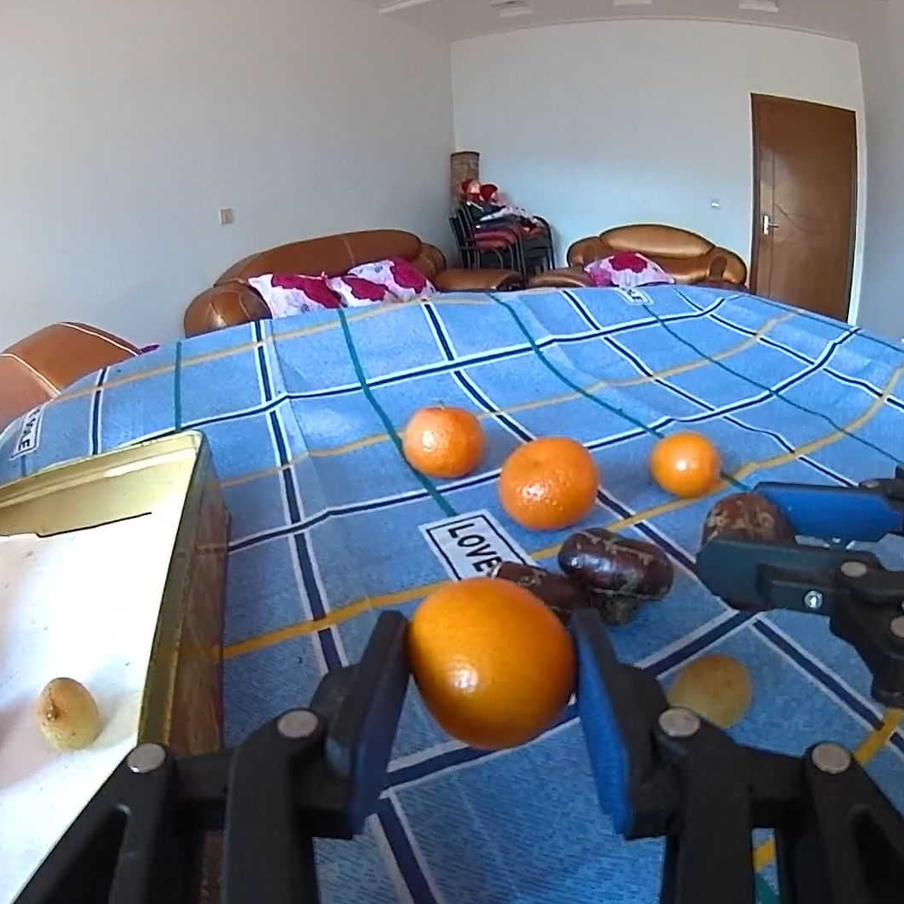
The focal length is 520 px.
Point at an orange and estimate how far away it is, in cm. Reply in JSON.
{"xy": [491, 662], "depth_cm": 9.7}
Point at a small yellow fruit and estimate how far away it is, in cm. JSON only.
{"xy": [69, 712], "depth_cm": 12.3}
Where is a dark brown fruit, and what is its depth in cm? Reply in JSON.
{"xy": [745, 519], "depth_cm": 14.8}
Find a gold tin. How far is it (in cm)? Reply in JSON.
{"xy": [199, 458], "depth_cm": 22.3}
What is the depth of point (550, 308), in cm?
48.5
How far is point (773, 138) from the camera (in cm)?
289.8
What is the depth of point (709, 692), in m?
0.140
